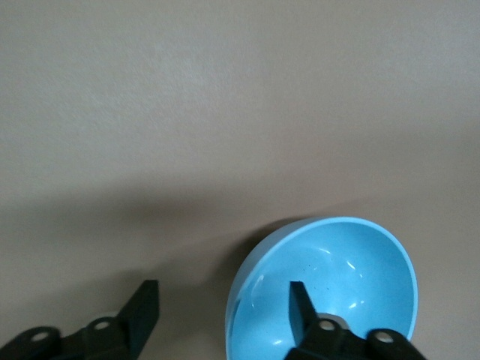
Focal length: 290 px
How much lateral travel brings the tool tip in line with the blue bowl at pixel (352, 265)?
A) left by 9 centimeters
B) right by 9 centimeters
B
